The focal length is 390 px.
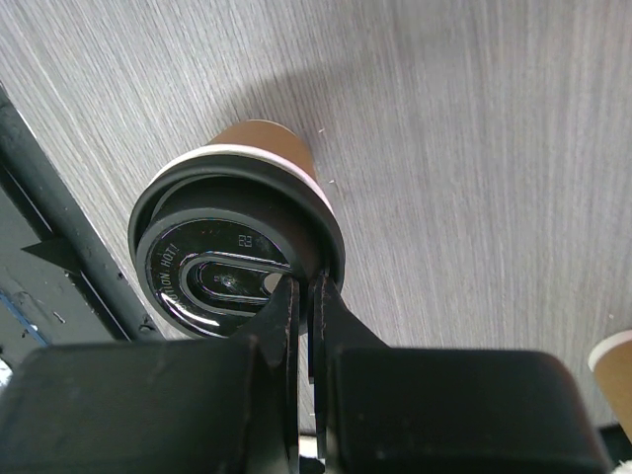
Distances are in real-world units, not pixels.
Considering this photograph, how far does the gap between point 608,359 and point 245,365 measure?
39.1 cm

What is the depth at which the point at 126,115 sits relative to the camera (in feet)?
0.757

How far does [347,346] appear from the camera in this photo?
0.259 feet

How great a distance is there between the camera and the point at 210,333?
0.153 m

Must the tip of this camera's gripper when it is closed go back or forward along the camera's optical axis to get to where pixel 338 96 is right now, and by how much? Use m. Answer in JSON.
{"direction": "forward", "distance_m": 0.077}

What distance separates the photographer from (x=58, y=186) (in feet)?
0.864

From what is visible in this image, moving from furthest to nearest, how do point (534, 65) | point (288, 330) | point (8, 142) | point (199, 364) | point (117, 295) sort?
point (117, 295) → point (8, 142) → point (534, 65) → point (288, 330) → point (199, 364)

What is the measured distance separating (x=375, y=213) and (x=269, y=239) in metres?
0.150

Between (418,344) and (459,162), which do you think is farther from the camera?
(418,344)

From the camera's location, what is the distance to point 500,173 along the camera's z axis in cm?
25.3

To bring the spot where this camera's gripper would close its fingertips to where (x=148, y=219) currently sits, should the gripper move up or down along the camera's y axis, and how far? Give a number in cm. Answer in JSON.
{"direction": "up", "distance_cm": 2.4}

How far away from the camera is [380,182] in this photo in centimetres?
25.5

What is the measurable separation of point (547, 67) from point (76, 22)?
26.2cm

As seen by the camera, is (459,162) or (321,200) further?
(459,162)

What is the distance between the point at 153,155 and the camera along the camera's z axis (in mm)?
244

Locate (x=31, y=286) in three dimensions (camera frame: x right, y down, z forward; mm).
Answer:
(-222, 39, 297)

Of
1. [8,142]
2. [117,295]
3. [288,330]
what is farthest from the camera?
[117,295]

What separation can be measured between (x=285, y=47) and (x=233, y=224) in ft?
0.431

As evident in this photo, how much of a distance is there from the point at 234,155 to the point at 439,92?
14.8 centimetres

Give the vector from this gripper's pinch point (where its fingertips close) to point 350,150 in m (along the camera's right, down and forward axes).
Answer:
(0.023, -0.072, 0.094)

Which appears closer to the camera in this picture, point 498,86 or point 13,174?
point 498,86

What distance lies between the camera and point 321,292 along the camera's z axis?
0.121m

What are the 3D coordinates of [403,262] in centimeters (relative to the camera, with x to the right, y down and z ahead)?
(6.4, 1.9, 28.9)

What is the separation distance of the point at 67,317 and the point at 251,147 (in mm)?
269

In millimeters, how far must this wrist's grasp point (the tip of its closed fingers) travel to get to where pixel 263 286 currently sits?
18

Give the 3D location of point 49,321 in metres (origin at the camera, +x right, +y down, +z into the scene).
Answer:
(-0.221, 0.070, 0.315)

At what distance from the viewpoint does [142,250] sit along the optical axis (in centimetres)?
13.3
